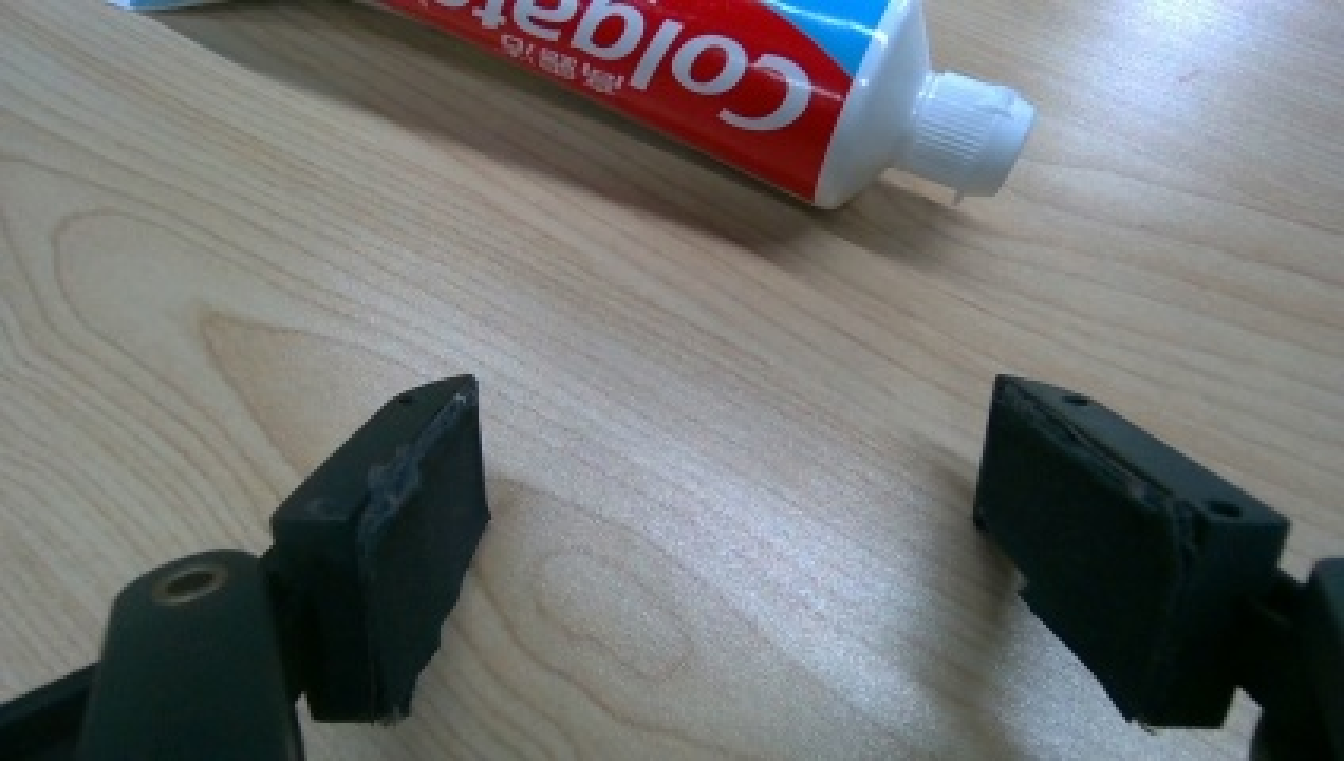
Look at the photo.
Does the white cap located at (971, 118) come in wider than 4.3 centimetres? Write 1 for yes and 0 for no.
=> 0
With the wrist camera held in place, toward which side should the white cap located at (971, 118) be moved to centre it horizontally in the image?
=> Left
